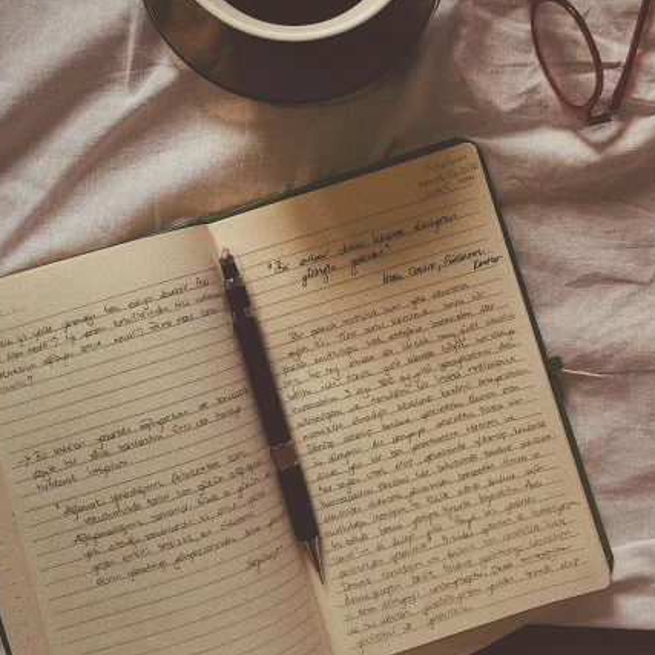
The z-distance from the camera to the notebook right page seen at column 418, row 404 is 23.4 inches.
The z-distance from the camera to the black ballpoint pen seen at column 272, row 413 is 22.9 inches.
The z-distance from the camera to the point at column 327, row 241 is 23.3 inches.
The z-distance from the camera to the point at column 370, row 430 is 23.3 inches.
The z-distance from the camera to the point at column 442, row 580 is 23.4 inches.
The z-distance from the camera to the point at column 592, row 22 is 23.9 inches.
